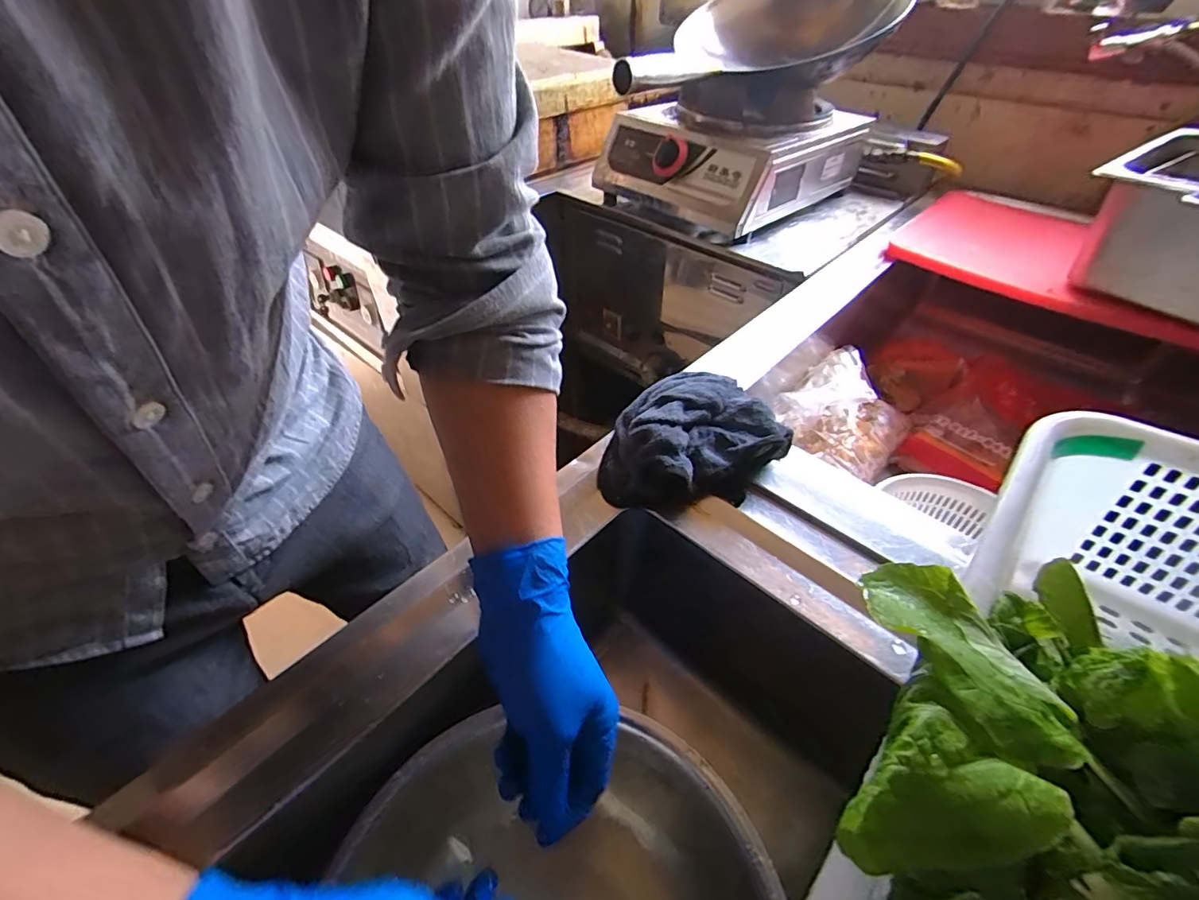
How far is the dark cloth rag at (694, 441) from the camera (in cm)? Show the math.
Opposite edges: (609, 441), (792, 441)
Physical size ~ 16.1 cm
Size in pixels = 792 - 609 = 183 px
Focal length ~ 500 px
Depth = focal length * physical size / size in pixels = 500 * 16.1 / 183 = 44.0 cm
